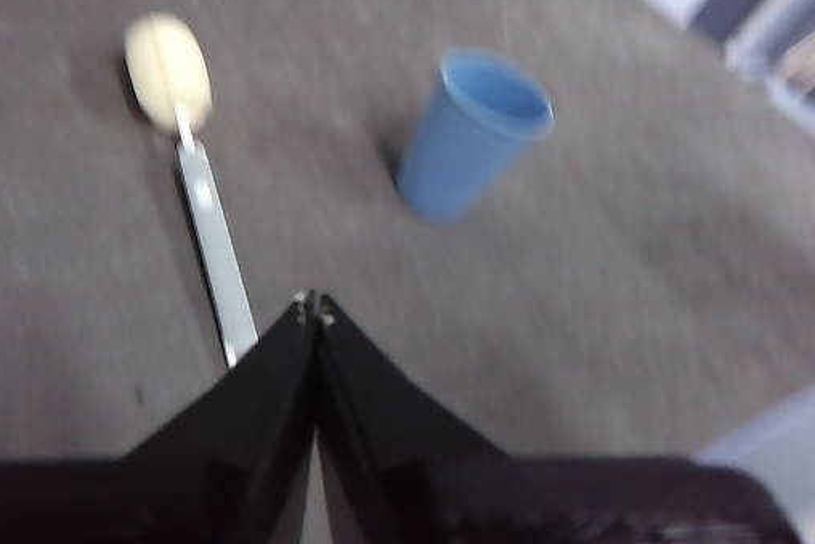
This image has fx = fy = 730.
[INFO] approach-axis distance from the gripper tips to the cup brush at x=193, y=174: 32.1 cm
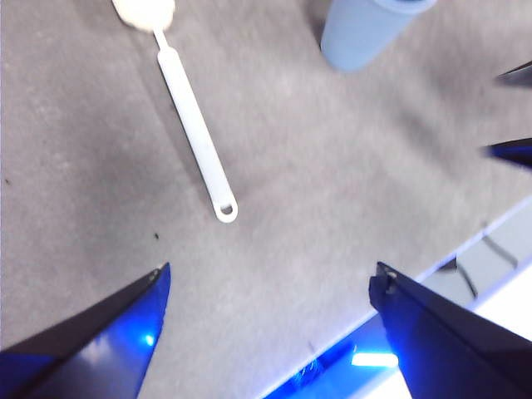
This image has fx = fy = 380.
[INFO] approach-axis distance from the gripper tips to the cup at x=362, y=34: 26.4 cm
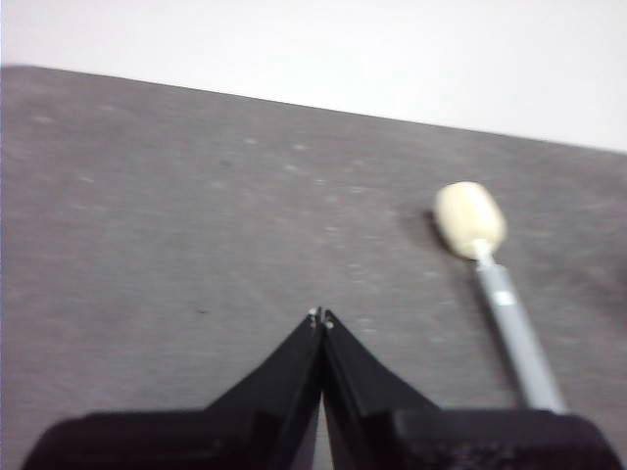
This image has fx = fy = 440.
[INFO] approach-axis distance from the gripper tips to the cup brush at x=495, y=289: 20.6 cm
